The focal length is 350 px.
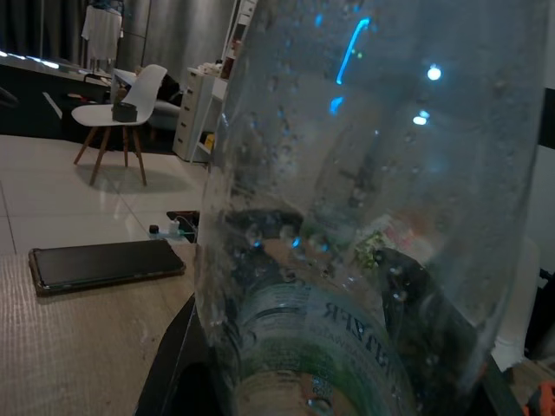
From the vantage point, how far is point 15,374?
0.275 metres

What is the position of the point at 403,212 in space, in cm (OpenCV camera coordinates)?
(2.4, 0.2, 6.6)

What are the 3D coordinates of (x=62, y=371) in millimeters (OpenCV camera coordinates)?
(-174, 136, 287)

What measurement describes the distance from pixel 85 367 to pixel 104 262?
141mm

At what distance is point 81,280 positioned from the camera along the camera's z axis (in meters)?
0.373

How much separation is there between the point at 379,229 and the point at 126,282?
392mm

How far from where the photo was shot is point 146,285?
407 mm

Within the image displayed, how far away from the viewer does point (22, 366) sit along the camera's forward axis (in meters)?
0.282

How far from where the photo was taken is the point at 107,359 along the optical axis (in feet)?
1.008

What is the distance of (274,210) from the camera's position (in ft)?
0.234

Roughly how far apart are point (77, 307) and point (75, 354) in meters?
0.058

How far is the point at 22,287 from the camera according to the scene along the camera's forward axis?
1.159ft

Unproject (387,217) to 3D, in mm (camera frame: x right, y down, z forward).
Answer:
(21, 3, 68)

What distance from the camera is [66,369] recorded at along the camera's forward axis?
28.9cm

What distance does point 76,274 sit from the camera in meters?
0.380
